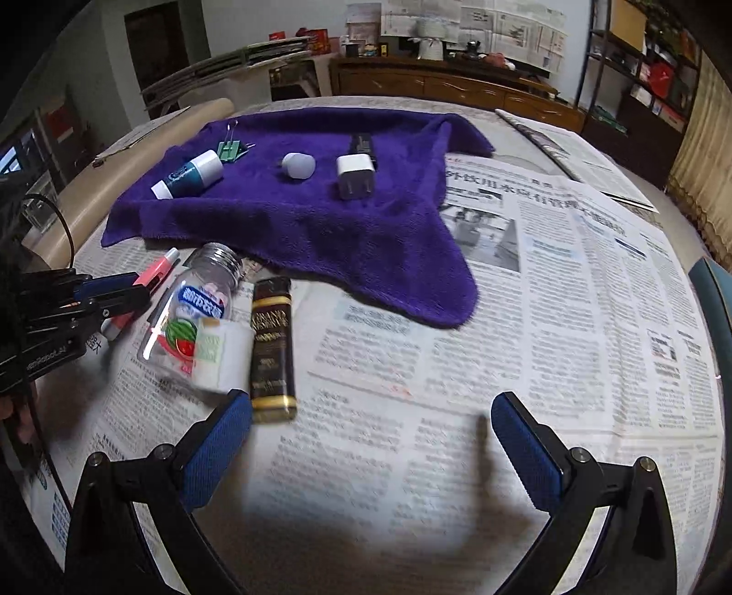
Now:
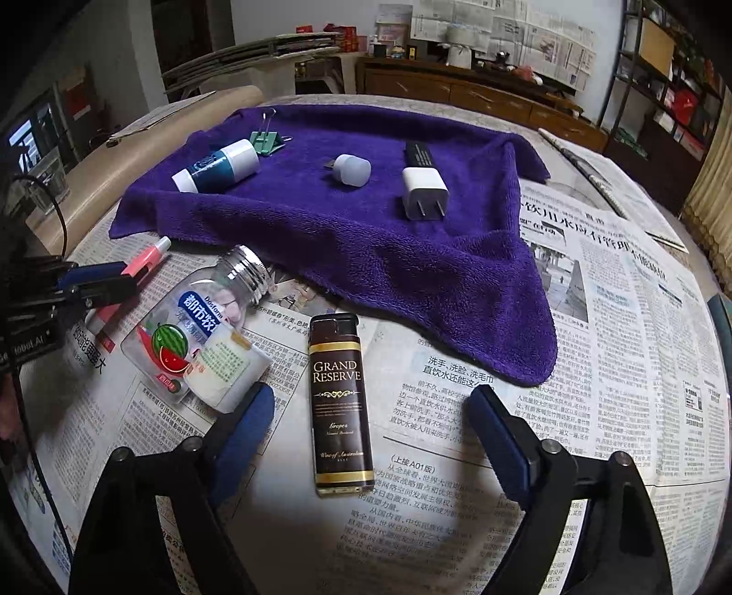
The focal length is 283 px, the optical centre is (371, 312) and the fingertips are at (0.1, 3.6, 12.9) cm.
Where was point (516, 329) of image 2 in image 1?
[428, 277]
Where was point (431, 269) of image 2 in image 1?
[340, 231]
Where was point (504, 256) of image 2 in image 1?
[403, 212]
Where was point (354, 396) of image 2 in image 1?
[282, 338]
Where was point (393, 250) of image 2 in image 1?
[310, 220]
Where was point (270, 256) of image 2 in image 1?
[227, 241]
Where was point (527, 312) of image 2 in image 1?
[436, 260]
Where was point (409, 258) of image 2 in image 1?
[323, 225]
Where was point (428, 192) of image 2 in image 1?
[355, 174]
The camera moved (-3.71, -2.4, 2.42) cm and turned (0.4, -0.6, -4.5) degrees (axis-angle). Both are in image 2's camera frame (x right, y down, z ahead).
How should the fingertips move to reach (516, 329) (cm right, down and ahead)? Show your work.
In image 1: (428, 277)
Lens distortion: too large to triangulate
Depth ≈ 12.3 cm
Right of the camera ≈ 6.9 cm
Down from the camera ≈ 0.8 cm
From the fingertips = (right, down, depth) - fingertips = (6.9, 0.8, 12.3) - (0.1, 3.6, 12.9) = (6.8, -2.8, -0.6) cm
Between the fingers? no
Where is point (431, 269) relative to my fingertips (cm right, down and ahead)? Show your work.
In image 1: (340, 231)
Lens distortion: small
Without the rotation = (340, 231) rotated by (-0.4, 0.6, 4.5) degrees = (349, 231)
Disparity in x = 349 - 431 = -82 px
Pixels from centre = 349 - 371 = -22 px
Depth = (focal length × move right - pixels from centre × move ahead) / disparity = (283 × (-3.71) - (-22) × 2.42) / (-82) = (-1049.93 - (-53.24)) / (-82) = -996.69 / (-82) = 12.2 cm
Right of the camera = (x - centre x) × depth / focal length = (431 - 371) × 12.2 / 283 = 2.6 cm
Down from the camera = (y - centre y) × depth / focal length = (269 - 312) × 12.2 / 283 = -1.9 cm
From the fingertips = (right, down, depth) - fingertips = (2.6, -1.9, 12.2) - (0.1, 3.6, 12.9) = (2.5, -5.5, -0.7) cm
Between the fingers? no
